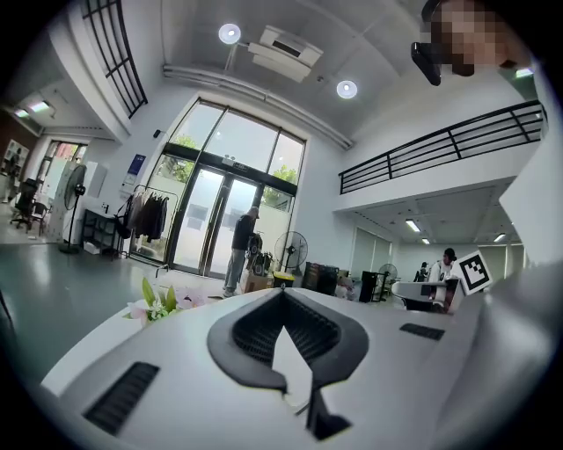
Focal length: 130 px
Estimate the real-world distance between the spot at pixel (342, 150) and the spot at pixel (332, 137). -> That's roughly 0.70 m.
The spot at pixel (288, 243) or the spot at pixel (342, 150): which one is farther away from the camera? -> The spot at pixel (342, 150) is the farther one.
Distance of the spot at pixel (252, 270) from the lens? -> That's 2.21 m.
